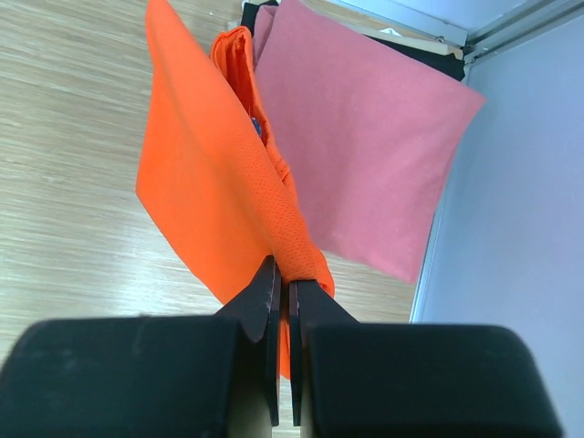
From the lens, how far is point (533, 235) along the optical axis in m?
0.365

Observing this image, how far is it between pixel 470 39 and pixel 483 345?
0.558 m

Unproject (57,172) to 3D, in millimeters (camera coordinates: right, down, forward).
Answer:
(-235, -46, 352)

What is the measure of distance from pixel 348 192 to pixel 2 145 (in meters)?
0.336

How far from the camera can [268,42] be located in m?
0.322

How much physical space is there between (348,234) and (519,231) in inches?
7.57

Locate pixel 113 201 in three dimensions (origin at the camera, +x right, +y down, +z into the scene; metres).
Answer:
(-0.186, -0.018, 0.368)

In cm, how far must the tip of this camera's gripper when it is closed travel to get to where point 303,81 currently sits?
23.7

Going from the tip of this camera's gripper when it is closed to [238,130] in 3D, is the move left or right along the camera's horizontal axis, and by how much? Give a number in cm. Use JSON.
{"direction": "left", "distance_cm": 1.8}

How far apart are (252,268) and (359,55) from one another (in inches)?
10.81

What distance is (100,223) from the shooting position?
0.366 meters

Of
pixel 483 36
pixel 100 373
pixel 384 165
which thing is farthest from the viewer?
pixel 483 36

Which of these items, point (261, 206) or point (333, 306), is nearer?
point (333, 306)

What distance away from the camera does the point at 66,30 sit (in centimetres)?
34.5

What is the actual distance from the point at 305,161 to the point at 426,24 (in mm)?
280

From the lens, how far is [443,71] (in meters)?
0.386

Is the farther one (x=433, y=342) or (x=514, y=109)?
(x=514, y=109)

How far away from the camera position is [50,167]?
35.1 cm

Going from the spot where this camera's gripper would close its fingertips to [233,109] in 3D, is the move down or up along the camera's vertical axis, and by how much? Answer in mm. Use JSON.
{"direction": "up", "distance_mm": 61}

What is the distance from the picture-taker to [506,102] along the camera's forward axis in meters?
0.431

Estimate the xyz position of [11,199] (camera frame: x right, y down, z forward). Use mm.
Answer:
(-275, -19, 344)

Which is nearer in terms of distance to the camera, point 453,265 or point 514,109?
point 514,109

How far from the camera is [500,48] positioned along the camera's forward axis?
0.452m

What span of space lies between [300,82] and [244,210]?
0.233 meters

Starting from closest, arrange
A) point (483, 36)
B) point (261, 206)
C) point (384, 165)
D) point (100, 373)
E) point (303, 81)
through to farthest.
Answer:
point (100, 373) < point (261, 206) < point (303, 81) < point (384, 165) < point (483, 36)

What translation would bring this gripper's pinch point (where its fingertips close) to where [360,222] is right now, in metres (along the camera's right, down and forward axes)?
(0.070, -0.014, 0.208)

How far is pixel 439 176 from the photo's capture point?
1.265 ft
